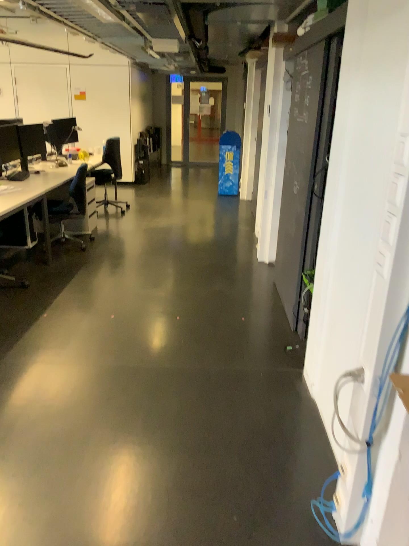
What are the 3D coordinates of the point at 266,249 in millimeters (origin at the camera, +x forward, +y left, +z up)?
(4711, -651, 181)

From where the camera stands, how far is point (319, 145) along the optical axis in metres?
2.69

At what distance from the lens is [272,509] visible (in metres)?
1.82

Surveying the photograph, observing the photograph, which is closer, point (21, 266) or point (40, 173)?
point (21, 266)

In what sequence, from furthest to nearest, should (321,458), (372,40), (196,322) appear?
(196,322) > (321,458) > (372,40)

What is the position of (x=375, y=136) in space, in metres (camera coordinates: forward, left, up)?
(1.71, -0.65, 0.49)

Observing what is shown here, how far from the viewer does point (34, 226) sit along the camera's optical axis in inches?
177

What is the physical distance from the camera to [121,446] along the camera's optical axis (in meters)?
2.15

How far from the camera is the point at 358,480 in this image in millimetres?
1571

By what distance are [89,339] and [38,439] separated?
1.00m

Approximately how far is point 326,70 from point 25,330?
256cm

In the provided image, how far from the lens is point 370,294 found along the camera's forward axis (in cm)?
159

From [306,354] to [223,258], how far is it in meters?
2.28

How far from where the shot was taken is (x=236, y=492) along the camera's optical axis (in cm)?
190

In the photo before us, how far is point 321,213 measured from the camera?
261cm

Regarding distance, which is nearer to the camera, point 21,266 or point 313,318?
point 313,318

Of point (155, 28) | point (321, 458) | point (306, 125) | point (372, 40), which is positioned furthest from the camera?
point (155, 28)

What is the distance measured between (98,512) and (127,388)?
0.84m

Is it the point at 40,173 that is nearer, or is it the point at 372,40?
the point at 372,40

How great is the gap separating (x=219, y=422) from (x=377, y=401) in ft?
3.53

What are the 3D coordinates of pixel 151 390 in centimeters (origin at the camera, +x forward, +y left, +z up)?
(258, 30, -70)

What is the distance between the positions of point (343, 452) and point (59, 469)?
3.96 ft

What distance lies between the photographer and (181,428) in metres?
2.28
